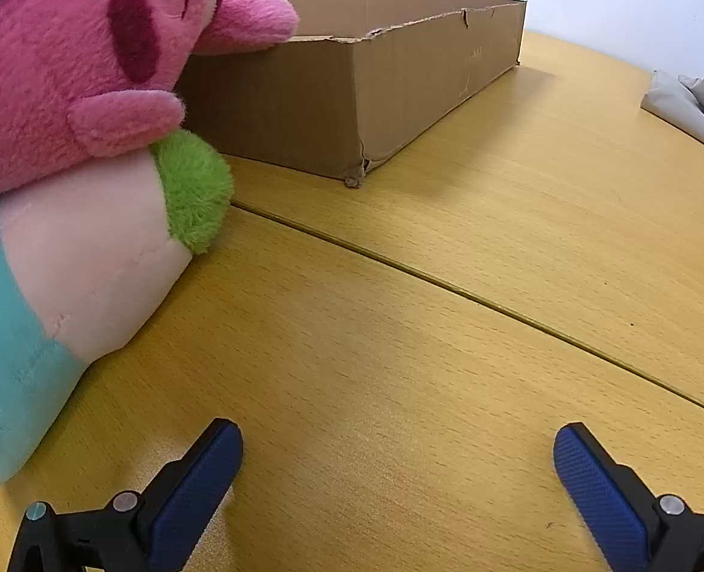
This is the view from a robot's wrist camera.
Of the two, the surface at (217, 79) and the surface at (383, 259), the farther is the surface at (217, 79).
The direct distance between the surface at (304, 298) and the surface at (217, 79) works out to 15.8 cm.
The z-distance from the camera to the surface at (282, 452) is 11.1 cm.
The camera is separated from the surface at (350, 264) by 16.3 cm.
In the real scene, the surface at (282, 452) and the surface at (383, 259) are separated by 9.2 cm, point to point.
